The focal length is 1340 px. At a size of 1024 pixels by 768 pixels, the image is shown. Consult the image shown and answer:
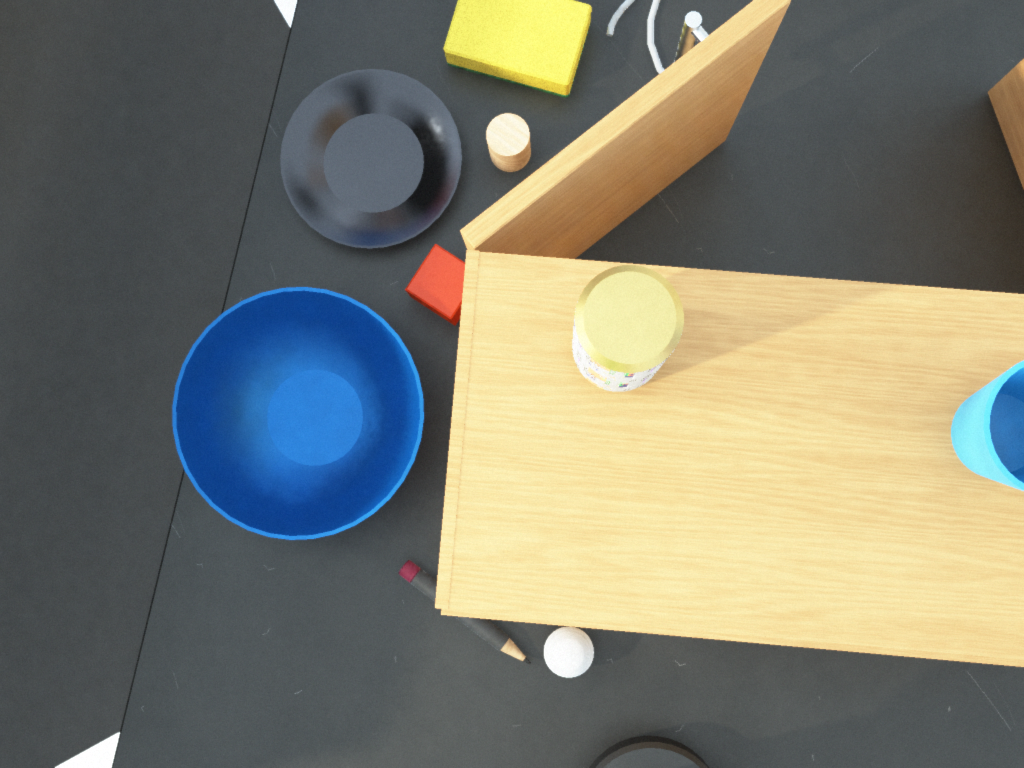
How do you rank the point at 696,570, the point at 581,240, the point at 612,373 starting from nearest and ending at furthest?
the point at 612,373
the point at 696,570
the point at 581,240

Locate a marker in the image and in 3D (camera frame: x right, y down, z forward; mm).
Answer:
[473,624], at (-31, 193, 1080)

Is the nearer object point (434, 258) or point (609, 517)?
point (609, 517)

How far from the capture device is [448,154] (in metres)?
1.110

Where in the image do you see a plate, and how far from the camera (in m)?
[371,158], 1.124 m

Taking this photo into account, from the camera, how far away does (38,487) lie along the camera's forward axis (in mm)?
1354

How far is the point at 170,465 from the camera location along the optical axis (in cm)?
178.8

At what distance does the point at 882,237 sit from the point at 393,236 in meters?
0.403

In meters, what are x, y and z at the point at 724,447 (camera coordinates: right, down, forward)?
(0.123, 0.037, 0.776)

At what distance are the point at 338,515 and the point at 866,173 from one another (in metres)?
0.515

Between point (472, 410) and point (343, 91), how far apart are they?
439 millimetres

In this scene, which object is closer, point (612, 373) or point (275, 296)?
point (612, 373)

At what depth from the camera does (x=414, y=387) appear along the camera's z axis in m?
1.052

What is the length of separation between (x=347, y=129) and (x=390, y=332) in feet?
0.655

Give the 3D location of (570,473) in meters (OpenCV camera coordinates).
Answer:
(0.034, 0.052, 0.778)

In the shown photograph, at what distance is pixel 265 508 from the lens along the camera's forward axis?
1.070m

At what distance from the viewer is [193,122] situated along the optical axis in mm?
1576

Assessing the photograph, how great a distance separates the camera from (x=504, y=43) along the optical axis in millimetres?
1092

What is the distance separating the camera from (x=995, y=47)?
3.661ft
